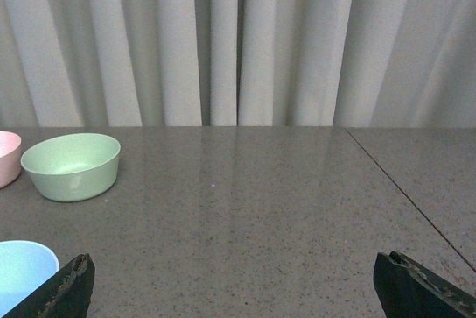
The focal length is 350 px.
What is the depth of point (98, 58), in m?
0.586
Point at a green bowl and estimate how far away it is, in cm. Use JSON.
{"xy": [65, 157], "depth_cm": 47.9}
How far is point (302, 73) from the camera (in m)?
0.591
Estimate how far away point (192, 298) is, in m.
0.285
